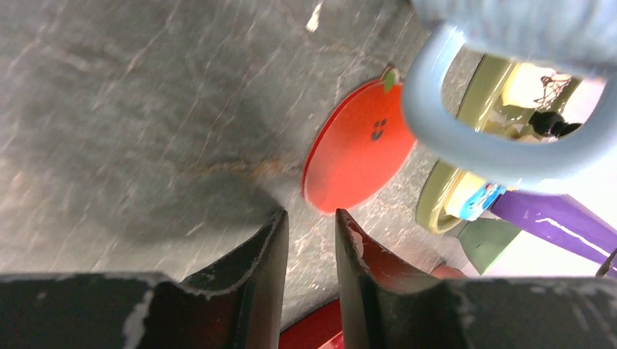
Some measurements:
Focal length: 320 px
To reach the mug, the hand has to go right.
